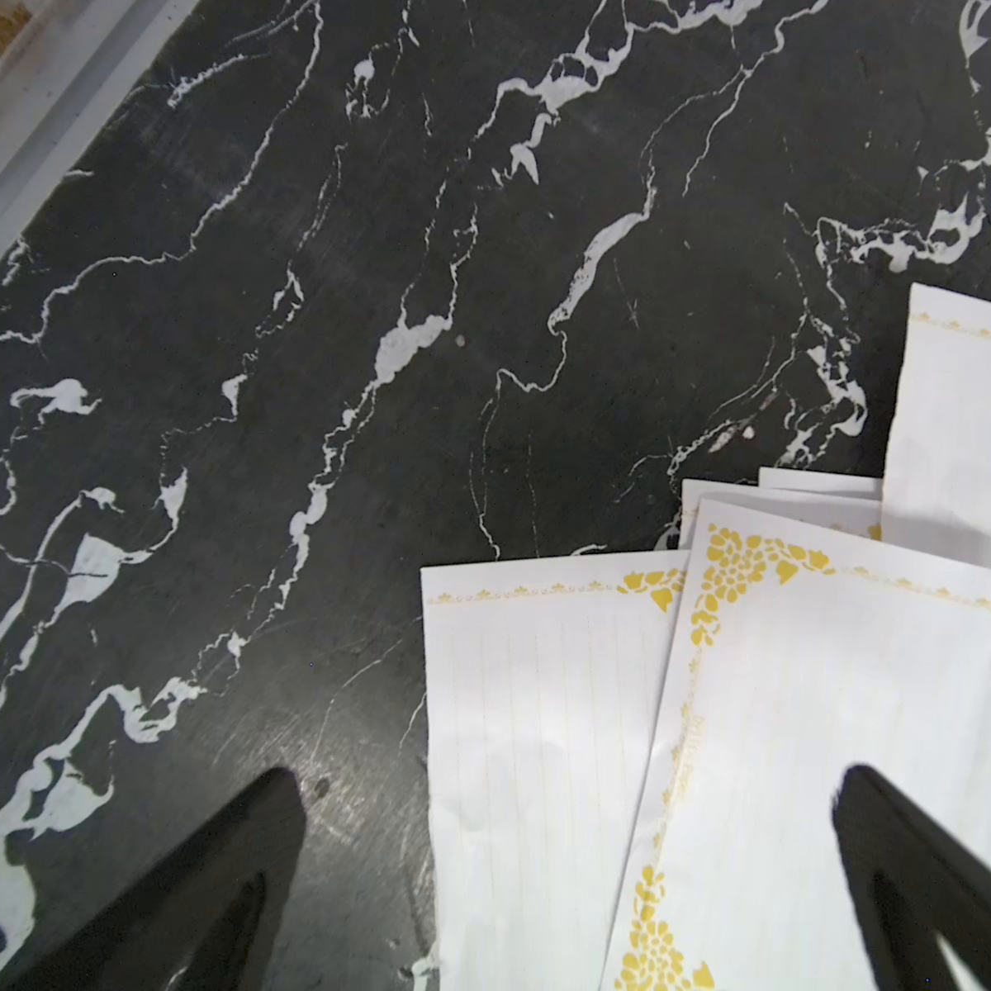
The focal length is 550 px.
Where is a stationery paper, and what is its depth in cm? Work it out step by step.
Position in the image: (547, 637)
Edges: (429, 776), (644, 769)
Apparent span = √((644 - 429)² + (776 - 769)²) = 215 px
Actual span ≈ 6.5 cm
Depth = focal length · actual span / apparent span = 550 · 6.5 / 215 = 16.6 cm
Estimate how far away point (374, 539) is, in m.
0.169
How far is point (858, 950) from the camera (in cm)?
16.9
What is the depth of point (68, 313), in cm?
16.4
